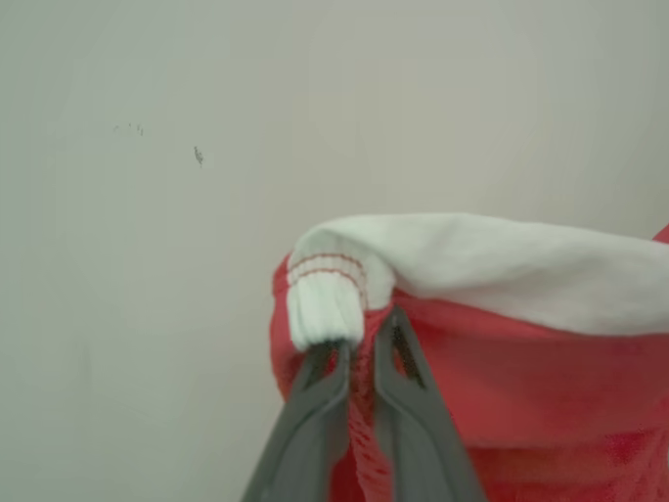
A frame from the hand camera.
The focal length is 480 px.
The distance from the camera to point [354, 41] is 28.2 cm.
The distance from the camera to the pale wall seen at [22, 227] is 23.1 cm.
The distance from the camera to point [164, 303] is 27.0 cm.
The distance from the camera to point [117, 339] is 26.3 cm.
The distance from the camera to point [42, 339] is 24.6 cm.
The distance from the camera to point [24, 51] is 21.6 cm.
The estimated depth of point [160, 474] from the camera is 29.5 cm.
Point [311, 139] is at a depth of 28.5 cm.
